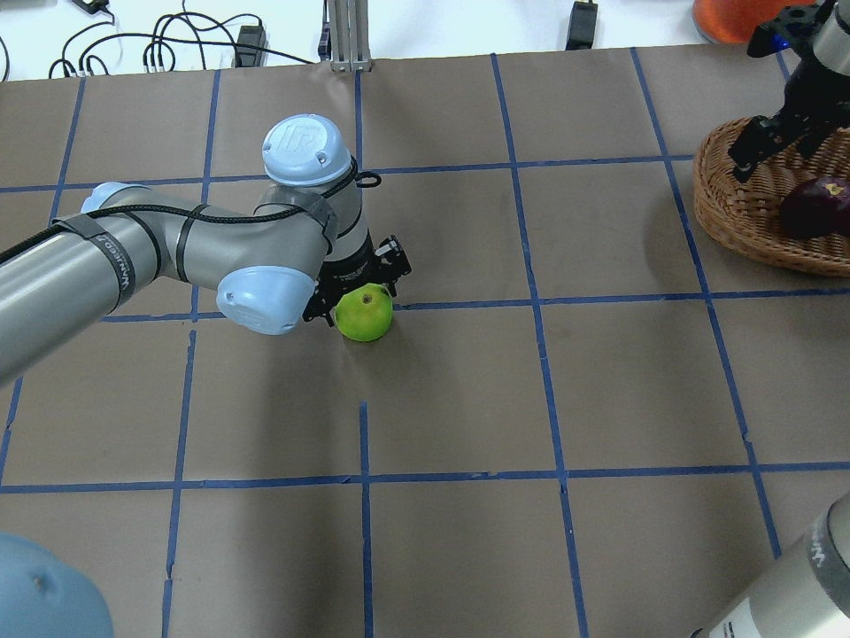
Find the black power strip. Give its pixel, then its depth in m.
(250, 35), 1.196 m
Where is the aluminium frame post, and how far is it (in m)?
(349, 27), 0.986 m
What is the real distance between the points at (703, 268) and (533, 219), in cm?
24.5
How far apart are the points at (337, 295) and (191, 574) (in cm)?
38.0
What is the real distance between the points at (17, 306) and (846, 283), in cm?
101.8
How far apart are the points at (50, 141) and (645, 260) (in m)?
0.967
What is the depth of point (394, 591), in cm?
72.5
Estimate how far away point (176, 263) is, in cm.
54.4
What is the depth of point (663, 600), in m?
0.714
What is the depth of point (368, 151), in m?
0.997
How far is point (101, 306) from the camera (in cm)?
47.5
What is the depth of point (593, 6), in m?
1.196
